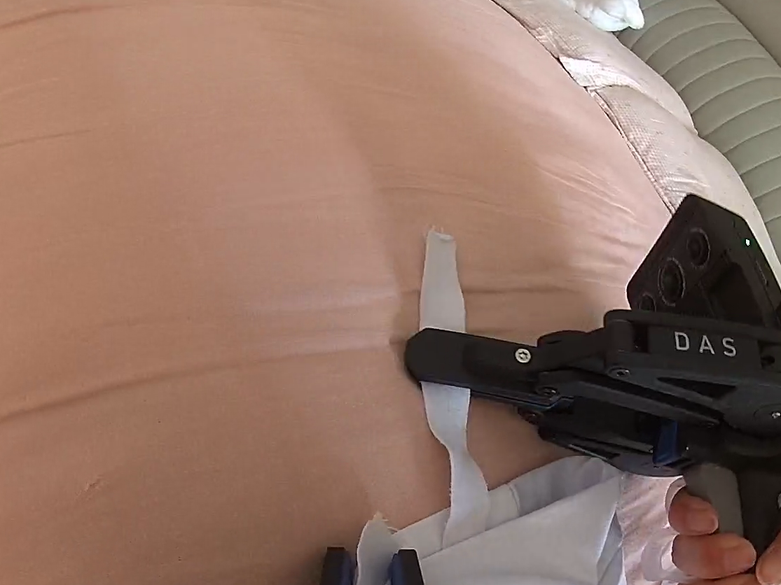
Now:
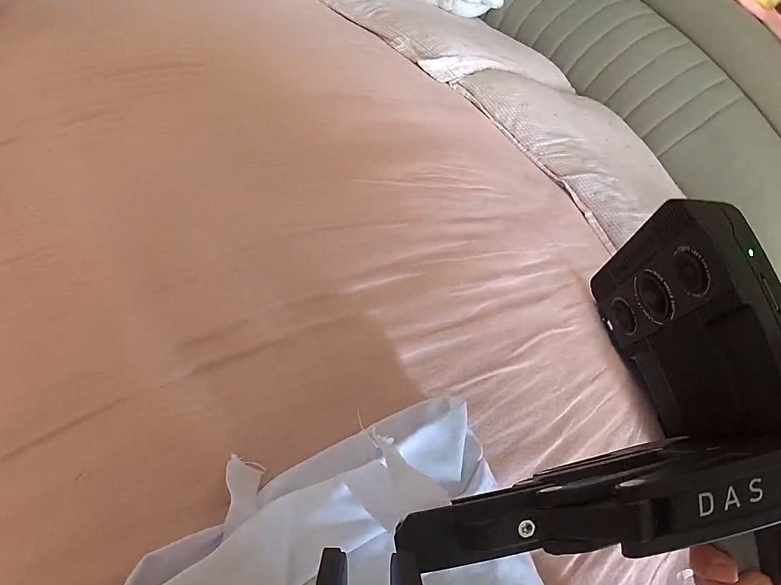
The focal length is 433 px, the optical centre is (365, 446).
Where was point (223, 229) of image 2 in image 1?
[365, 165]
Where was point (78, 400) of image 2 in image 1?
[120, 359]
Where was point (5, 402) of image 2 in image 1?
[7, 338]
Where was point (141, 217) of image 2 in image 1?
[259, 121]
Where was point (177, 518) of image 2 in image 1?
[251, 576]
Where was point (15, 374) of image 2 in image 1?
[29, 297]
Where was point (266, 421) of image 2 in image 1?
[398, 450]
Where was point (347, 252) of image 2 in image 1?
[508, 241]
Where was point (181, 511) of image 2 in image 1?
[257, 566]
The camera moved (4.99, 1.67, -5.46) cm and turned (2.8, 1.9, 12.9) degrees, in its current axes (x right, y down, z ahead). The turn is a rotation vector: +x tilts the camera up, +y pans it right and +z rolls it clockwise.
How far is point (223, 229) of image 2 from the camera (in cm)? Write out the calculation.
Match in image 1: (365, 165)
Lens distortion: too large to triangulate
Depth by eye ≈ 21.1 cm
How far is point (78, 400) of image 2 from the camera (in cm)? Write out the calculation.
Match in image 1: (120, 359)
Lens distortion: too large to triangulate
Depth by eye ≈ 15.3 cm
